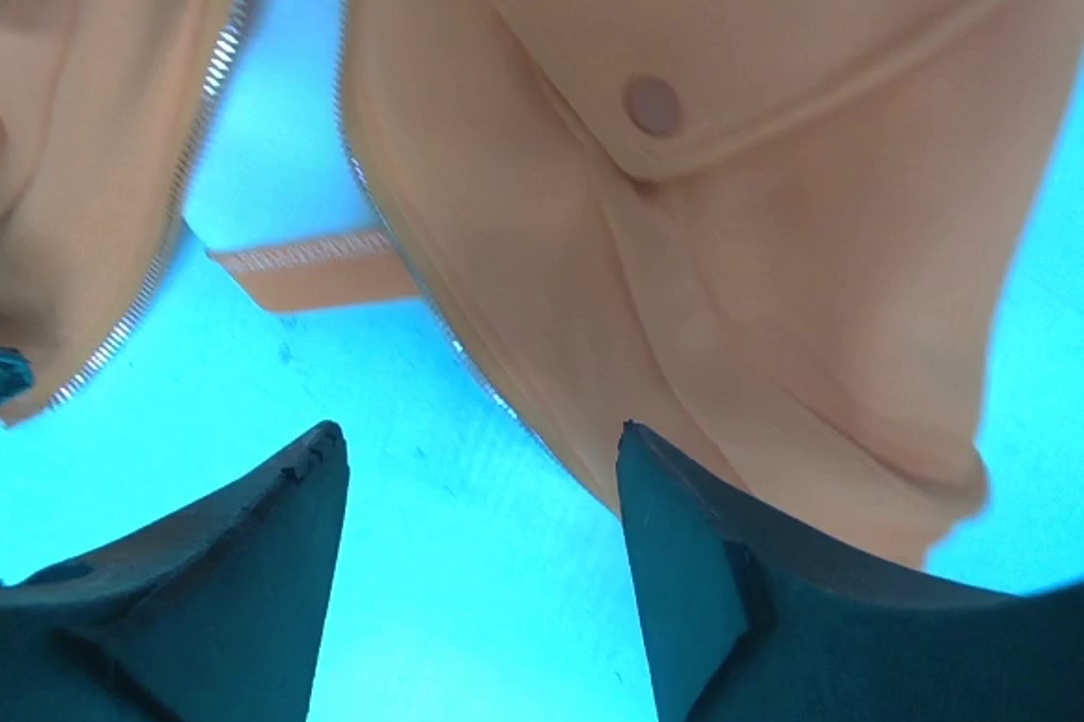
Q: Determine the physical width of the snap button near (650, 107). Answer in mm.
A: 17 mm
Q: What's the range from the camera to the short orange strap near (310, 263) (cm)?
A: 22.3 cm
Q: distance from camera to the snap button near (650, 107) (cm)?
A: 19.4 cm
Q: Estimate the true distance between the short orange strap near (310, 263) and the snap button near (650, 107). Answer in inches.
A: 4.3 in
